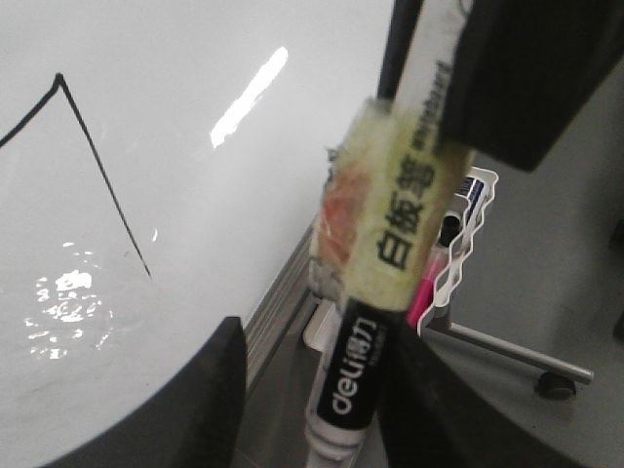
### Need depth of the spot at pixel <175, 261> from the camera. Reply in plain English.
It's about 0.237 m away.

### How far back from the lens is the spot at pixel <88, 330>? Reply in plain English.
It's roughly 0.210 m from the lens.

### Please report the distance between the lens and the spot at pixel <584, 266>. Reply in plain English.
That's 1.225 m.

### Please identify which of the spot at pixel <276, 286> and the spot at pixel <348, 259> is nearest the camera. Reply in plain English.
That would be the spot at pixel <348, 259>.

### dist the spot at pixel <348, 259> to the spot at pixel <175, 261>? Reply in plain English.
It's about 0.152 m.

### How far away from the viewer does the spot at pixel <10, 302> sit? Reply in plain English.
0.196 m or so.

